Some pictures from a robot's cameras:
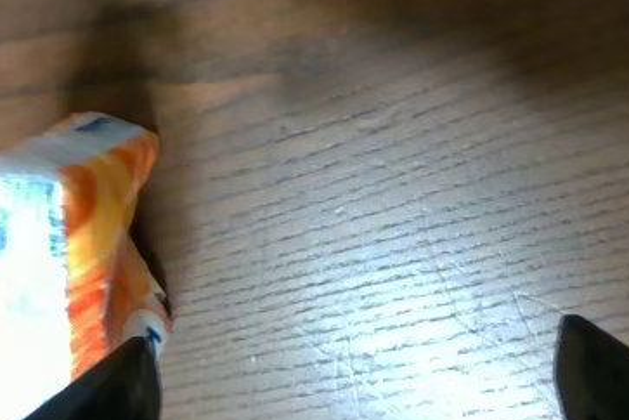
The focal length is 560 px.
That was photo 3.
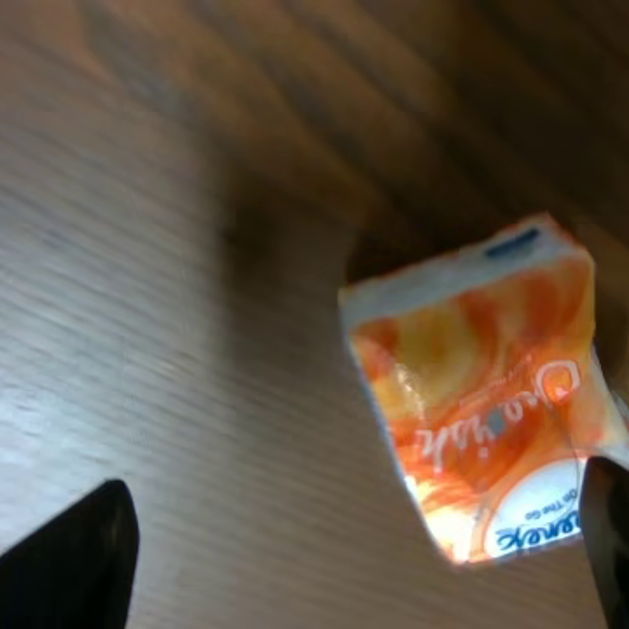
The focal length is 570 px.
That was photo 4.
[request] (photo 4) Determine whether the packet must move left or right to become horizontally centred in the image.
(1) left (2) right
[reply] (1) left
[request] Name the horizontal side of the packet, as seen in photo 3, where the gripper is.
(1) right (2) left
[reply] (1) right
